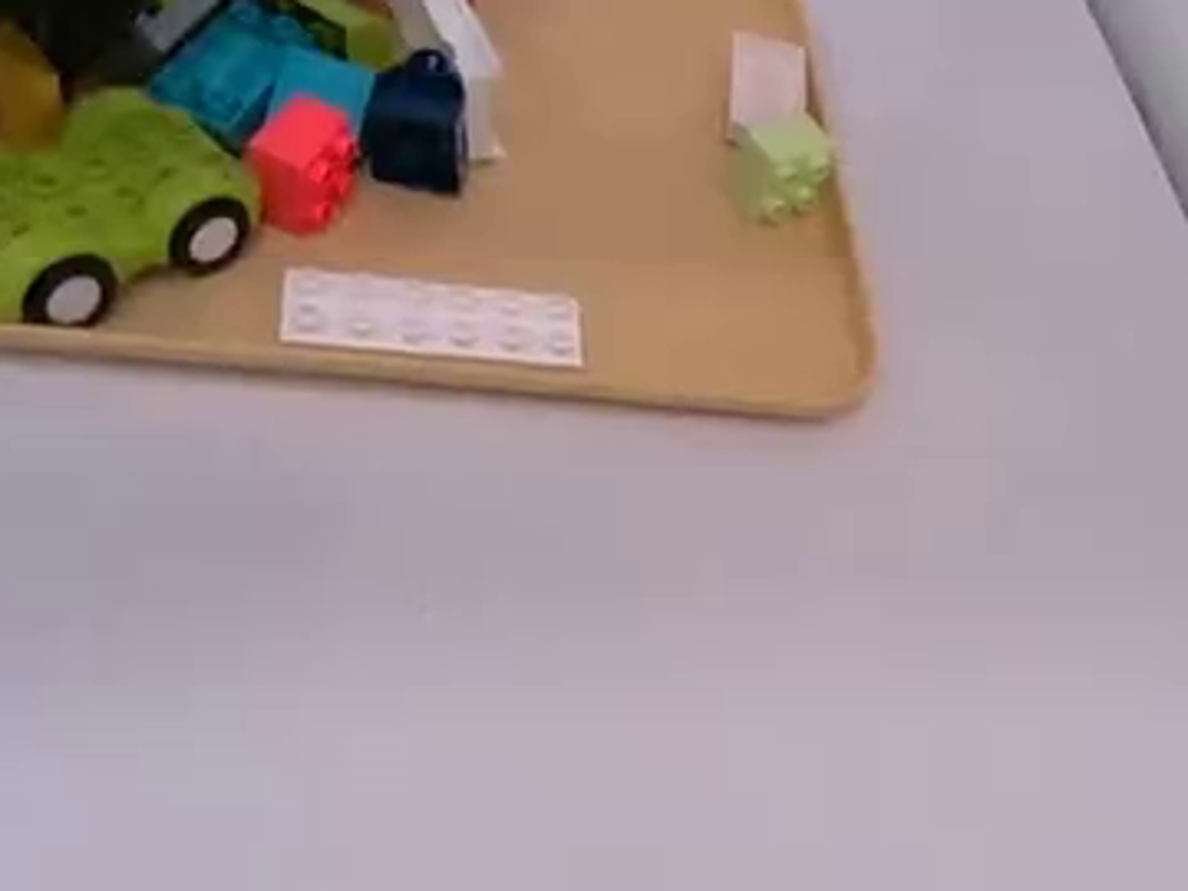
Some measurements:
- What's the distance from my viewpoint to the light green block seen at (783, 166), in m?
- About 0.49 m.
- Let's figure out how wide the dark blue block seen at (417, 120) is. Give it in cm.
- About 4 cm.
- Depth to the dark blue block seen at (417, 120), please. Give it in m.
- About 0.44 m.
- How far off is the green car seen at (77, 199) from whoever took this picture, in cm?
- About 39 cm.
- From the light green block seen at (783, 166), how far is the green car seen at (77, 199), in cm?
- About 24 cm.
